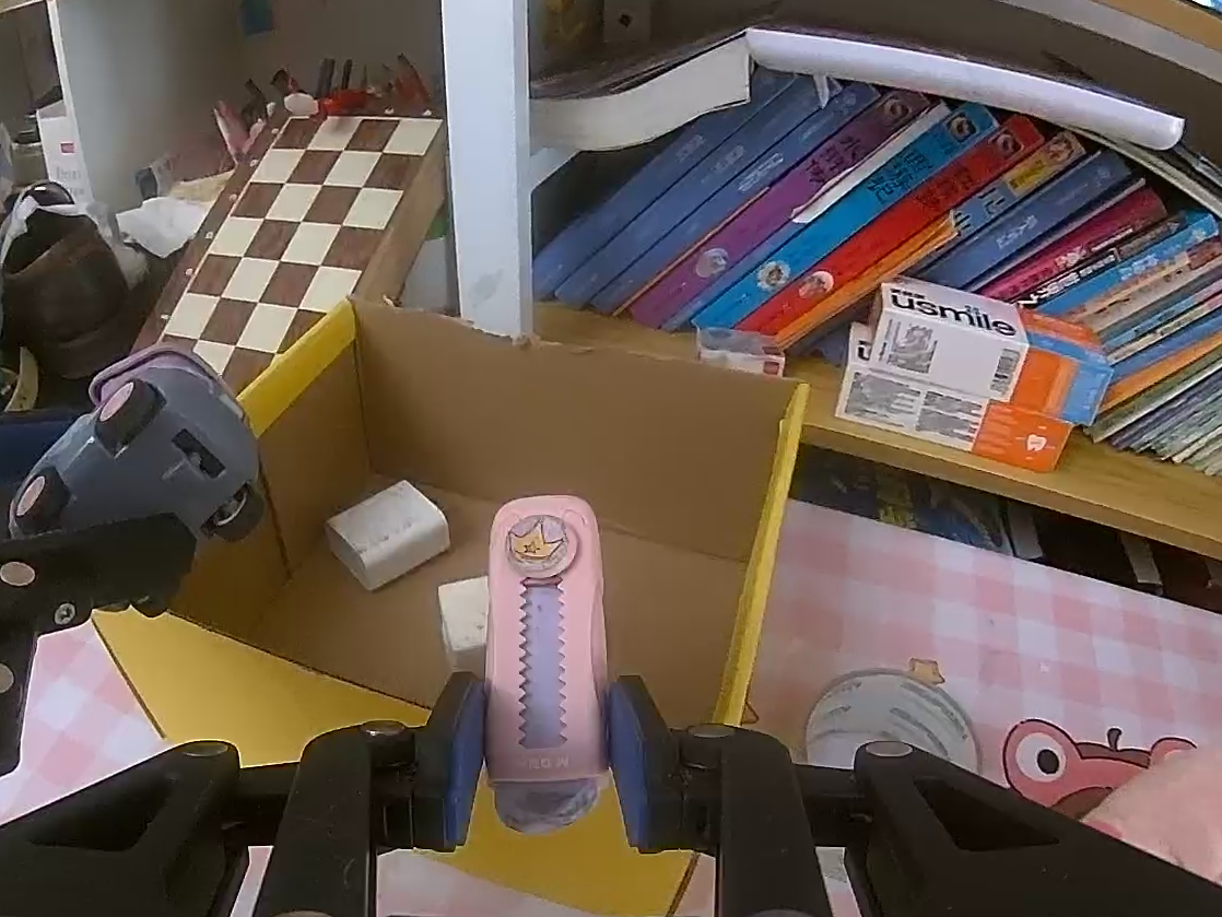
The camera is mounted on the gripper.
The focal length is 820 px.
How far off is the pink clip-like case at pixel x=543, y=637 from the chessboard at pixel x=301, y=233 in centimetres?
40.2 cm

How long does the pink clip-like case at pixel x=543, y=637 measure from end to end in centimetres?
6.6 cm

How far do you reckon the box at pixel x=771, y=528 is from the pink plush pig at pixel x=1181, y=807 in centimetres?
21.7 cm

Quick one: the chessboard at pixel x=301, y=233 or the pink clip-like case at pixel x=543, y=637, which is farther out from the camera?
the chessboard

